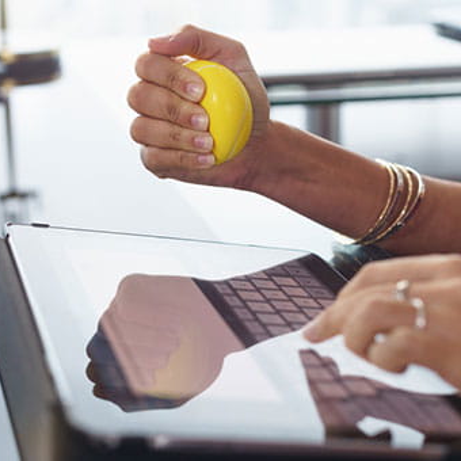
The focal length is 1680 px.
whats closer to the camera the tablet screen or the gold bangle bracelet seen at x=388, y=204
the tablet screen
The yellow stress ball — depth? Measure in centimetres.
100.6 cm
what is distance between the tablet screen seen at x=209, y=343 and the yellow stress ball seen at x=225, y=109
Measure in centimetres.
27.3 cm
